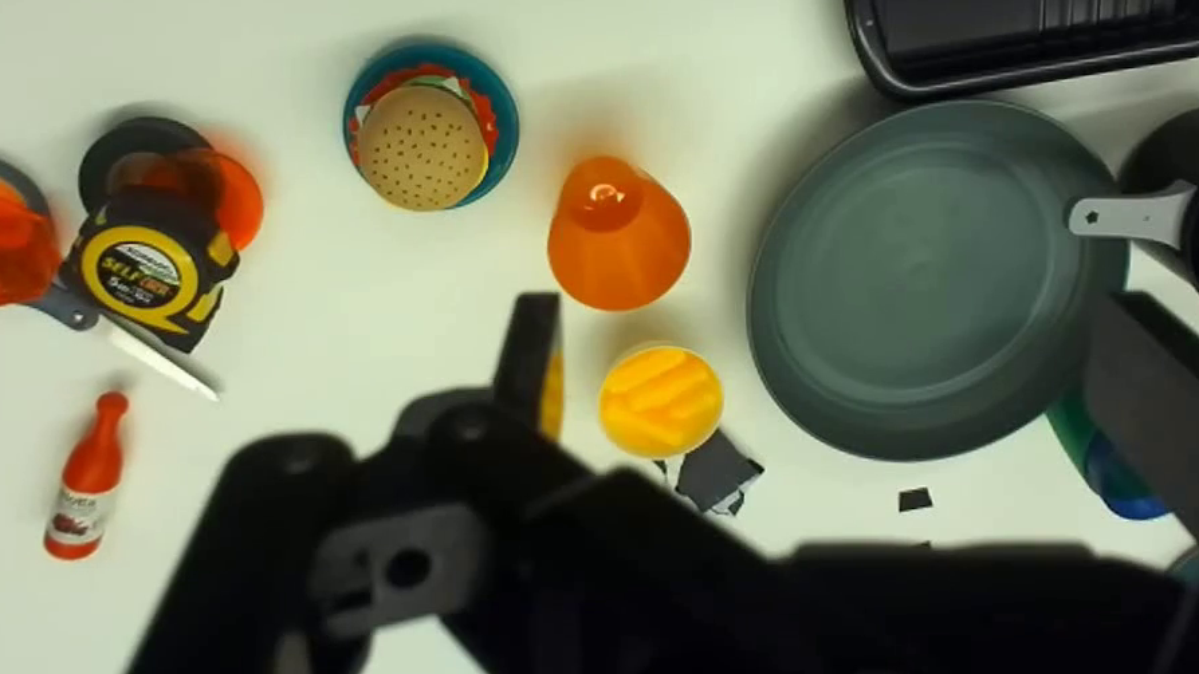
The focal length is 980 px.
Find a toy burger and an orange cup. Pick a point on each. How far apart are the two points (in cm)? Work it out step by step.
Toy burger: pixel (425, 144), depth ≈ 51.5 cm
Orange cup: pixel (621, 235), depth ≈ 57.5 cm
Gap across the image ≈ 11.4 cm
Depth gap = 57.5 - 51.5 = 6.0 cm
Straight-line distance = √(gap across the image² + depth gap²) = √(11.4² + 6.0²) = 12.9 cm
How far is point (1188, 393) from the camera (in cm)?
13.1
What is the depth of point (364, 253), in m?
0.595
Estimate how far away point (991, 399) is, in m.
0.676
